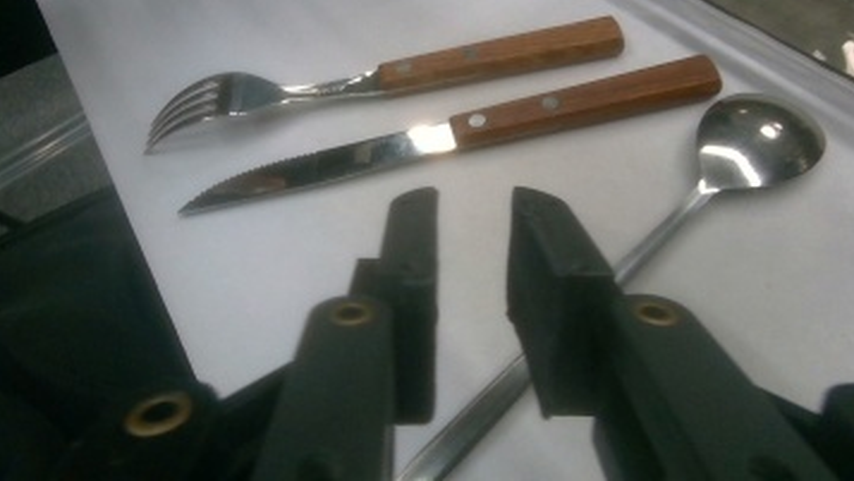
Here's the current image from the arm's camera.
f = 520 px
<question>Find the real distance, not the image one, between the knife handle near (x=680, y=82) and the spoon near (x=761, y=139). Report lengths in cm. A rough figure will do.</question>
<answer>Approx. 3 centimeters.</answer>
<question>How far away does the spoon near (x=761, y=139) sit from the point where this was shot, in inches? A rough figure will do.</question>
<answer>Approx. 7 inches.</answer>
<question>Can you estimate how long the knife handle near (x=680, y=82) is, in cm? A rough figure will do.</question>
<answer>Approx. 10 centimeters.</answer>
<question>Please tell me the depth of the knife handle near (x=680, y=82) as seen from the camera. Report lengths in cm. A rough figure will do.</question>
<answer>Approx. 18 centimeters.</answer>
